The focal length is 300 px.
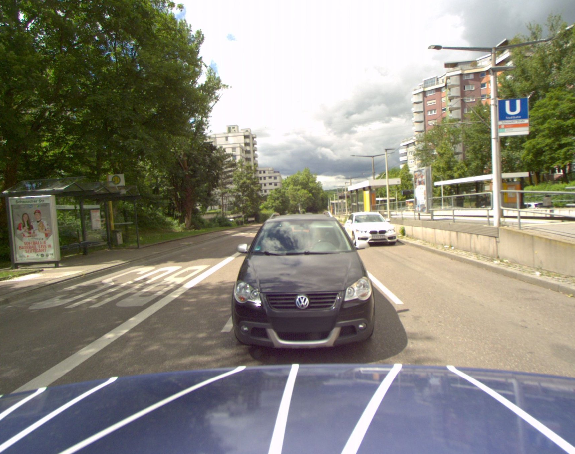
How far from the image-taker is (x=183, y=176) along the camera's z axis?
86.6ft

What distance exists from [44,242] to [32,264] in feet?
2.57

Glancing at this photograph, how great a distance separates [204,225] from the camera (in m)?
35.4

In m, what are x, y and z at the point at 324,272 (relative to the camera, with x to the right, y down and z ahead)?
(0.45, 0.55, 3.67)

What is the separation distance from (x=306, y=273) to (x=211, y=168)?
89.6ft

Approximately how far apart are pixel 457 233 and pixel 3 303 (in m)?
11.4

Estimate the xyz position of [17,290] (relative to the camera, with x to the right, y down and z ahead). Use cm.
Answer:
(-609, 142, 711)

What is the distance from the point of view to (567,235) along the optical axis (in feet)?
21.5

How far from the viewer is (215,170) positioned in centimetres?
2892

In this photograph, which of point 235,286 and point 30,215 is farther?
point 30,215

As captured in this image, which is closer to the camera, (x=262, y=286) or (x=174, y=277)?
(x=262, y=286)

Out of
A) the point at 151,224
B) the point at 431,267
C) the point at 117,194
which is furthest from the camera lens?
the point at 151,224

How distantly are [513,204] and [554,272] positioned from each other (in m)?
20.5

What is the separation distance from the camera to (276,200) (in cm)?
7144

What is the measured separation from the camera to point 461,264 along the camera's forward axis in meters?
8.13

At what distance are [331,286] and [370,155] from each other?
45.0 m

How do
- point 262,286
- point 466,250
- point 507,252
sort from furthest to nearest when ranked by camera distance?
point 466,250
point 507,252
point 262,286

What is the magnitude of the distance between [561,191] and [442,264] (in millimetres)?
30556

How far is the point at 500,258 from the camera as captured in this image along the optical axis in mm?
7362

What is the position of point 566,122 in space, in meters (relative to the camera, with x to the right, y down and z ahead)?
(32.77, -12.22, 34.08)

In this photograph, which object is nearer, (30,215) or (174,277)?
(174,277)

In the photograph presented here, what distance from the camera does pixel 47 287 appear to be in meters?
7.22

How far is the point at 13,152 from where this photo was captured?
13.3 meters
